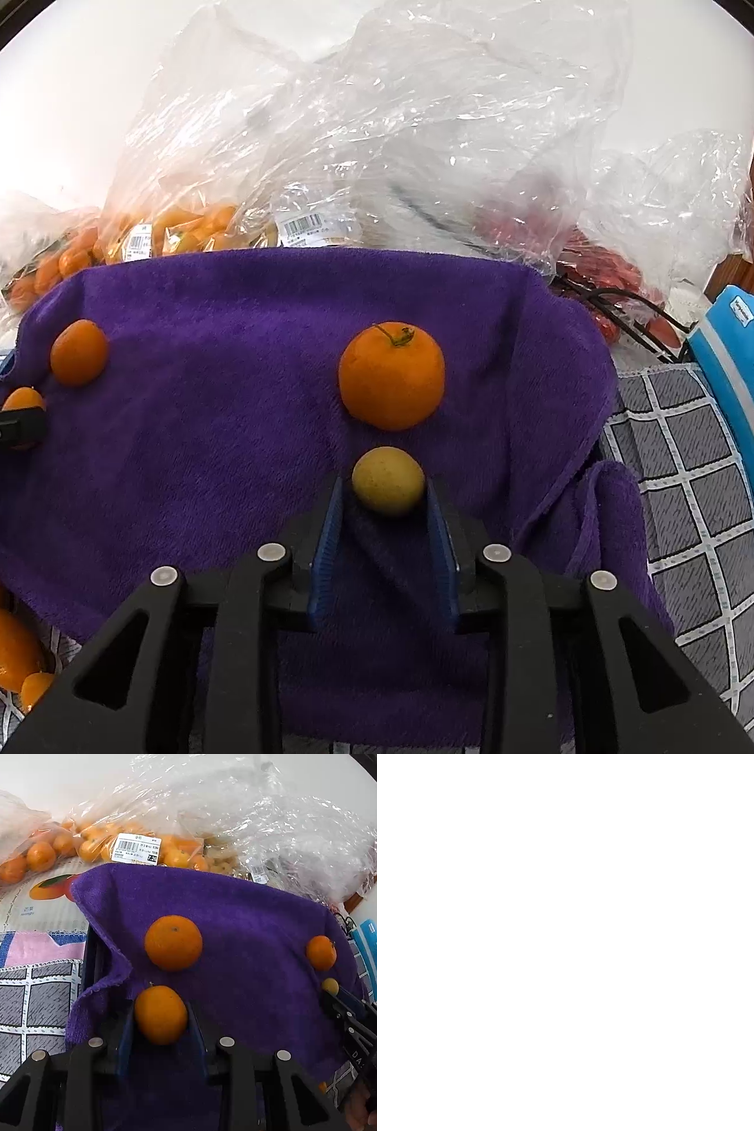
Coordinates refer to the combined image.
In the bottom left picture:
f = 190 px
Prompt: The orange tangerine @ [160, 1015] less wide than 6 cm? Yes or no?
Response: yes

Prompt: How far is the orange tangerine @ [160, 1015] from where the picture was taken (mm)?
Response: 98 mm

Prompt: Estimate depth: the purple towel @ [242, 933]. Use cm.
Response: 18.5 cm

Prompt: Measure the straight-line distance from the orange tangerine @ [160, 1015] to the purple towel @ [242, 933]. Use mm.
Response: 133 mm

